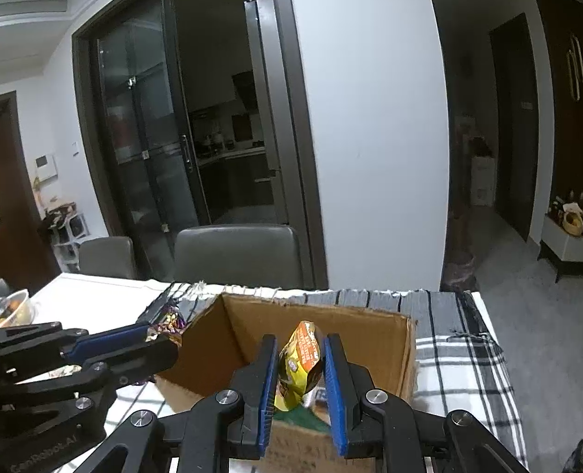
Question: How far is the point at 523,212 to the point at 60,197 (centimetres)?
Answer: 404.5 cm

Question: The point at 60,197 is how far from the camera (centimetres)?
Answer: 176.3 cm

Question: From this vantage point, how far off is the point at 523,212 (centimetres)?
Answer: 201.7 cm

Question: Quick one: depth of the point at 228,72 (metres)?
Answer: 3.119 m

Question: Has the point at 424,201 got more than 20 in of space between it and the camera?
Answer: yep

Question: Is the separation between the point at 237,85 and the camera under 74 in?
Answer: nope

